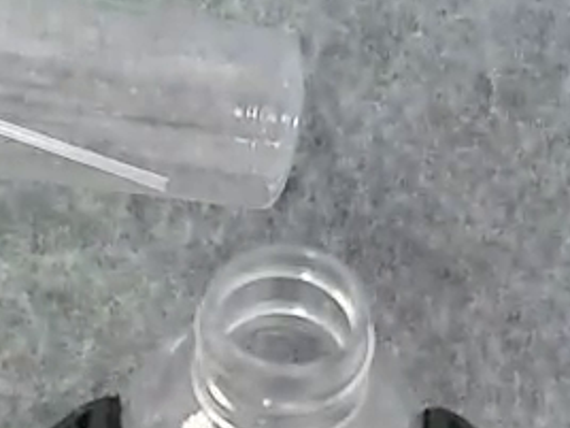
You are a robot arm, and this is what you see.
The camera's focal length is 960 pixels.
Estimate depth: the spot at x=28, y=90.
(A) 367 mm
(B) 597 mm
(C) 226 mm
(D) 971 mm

C

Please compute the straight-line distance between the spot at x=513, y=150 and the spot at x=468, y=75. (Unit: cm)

2.5 cm.

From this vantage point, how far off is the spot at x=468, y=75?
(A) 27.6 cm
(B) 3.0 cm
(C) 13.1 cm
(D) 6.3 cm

A

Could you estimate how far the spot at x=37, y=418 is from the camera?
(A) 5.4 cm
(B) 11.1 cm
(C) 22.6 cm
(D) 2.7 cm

C

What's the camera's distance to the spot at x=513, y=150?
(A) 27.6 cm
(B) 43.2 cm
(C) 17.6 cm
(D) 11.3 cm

A

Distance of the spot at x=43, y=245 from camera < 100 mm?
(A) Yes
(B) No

B

